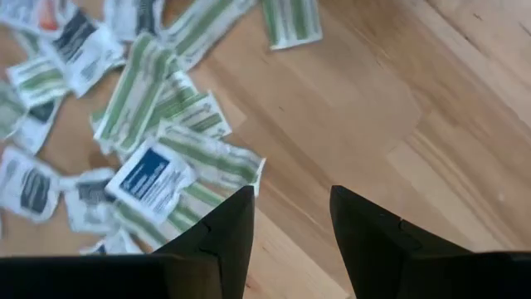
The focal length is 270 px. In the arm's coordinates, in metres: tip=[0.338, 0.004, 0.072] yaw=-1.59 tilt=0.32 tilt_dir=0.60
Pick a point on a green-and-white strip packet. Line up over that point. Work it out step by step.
Green-and-white strip packet: pixel (227, 165)
Spot straight below the gripper: (308, 164)
Error right in the image: about -0.057 m
Error up in the image: about -0.001 m
Image right, in the arm's axes = (cos(yaw), sin(yaw)) = (cos(-1.59), sin(-1.59)) = (-0.019, -1.000)
Image up, in the arm's axes = (-sin(yaw), cos(yaw)) = (1.000, -0.019)
Move = error right * image right + error up * image up = -0.057 * (-0.019, -1.000) + (-0.001) * (1.000, -0.019) = (0.000, 0.057) m
Target = tip + move = (0.338, 0.004) + (0.000, 0.057) = (0.338, 0.061) m
Length of the move = sqrt(0.000^2 + 0.057^2) = 0.057 m
Lined up already (within 0.02 m)? 0.057 >= 0.02, so no
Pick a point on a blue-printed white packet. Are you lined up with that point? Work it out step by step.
Blue-printed white packet: pixel (146, 185)
Spot straight below the gripper: (308, 164)
Error right in the image: about -0.117 m
Error up in the image: about -0.016 m
Image right, in the arm's axes = (cos(yaw), sin(yaw)) = (cos(-1.59), sin(-1.59)) = (-0.019, -1.000)
Image up, in the arm's axes = (-sin(yaw), cos(yaw)) = (1.000, -0.019)
Move = error right * image right + error up * image up = -0.117 * (-0.019, -1.000) + (-0.016) * (1.000, -0.019) = (-0.014, 0.117) m
Target = tip + move = (0.338, 0.004) + (-0.014, 0.117) = (0.324, 0.121) m
Length of the move = sqrt((-0.014)^2 + 0.117^2) = 0.118 m
Lined up (within 0.02 m)? 0.118 >= 0.02, so no
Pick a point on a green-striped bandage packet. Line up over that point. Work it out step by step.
Green-striped bandage packet: pixel (290, 15)
Spot straight below the gripper: (308, 164)
Error right in the image: about -0.013 m
Error up in the image: about 0.101 m
Image right, in the arm's axes = (cos(yaw), sin(yaw)) = (cos(-1.59), sin(-1.59)) = (-0.019, -1.000)
Image up, in the arm's axes = (-sin(yaw), cos(yaw)) = (1.000, -0.019)
Move = error right * image right + error up * image up = -0.013 * (-0.019, -1.000) + 0.101 * (1.000, -0.019) = (0.101, 0.011) m
Target = tip + move = (0.338, 0.004) + (0.101, 0.011) = (0.439, 0.015) m
Length of the move = sqrt(0.101^2 + 0.011^2) = 0.102 m
Lined up already (within 0.02 m)? 0.102 >= 0.02, so no
